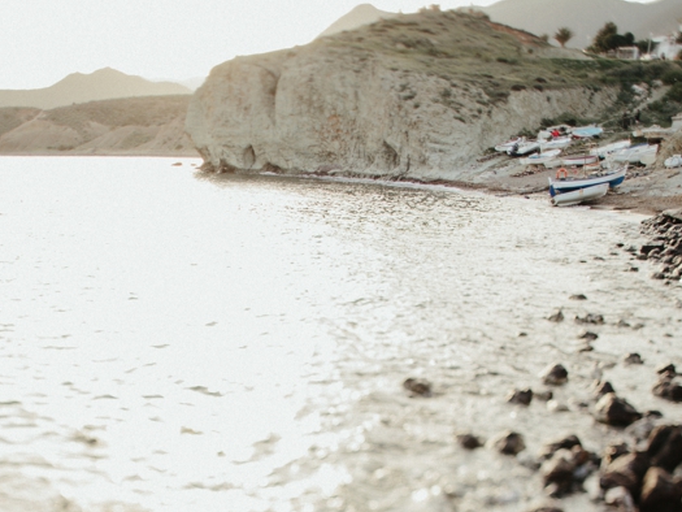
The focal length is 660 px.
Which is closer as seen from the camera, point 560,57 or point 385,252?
point 385,252

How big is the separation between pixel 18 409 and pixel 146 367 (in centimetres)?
210

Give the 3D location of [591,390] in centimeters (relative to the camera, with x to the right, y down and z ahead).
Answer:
(302, 167, 849)

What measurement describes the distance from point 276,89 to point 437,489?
61985 mm

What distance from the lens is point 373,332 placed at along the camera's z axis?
11236 mm

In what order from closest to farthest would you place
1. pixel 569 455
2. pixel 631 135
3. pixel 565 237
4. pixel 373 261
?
pixel 569 455, pixel 373 261, pixel 565 237, pixel 631 135

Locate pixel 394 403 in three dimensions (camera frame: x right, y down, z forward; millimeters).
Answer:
(630, 1809, 8120)

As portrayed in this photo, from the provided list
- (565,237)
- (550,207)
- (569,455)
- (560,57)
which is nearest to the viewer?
(569,455)

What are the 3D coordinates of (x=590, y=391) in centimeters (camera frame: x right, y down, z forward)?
(300, 168, 845)

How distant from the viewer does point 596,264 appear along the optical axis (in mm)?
17765

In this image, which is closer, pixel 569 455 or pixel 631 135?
pixel 569 455

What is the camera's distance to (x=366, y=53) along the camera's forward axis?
197ft

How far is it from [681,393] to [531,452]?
96.9 inches

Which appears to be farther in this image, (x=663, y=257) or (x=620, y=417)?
(x=663, y=257)

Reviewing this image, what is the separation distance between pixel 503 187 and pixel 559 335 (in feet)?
108

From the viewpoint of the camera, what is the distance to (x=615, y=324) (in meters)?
11.8

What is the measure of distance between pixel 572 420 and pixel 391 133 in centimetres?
4971

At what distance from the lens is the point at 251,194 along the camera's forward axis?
43.0 metres

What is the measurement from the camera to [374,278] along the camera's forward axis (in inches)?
626

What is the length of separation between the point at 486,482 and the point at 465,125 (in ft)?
161

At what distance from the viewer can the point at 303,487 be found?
6.06 metres

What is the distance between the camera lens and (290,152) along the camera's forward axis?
63369 millimetres

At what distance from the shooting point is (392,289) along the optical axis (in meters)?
14.7
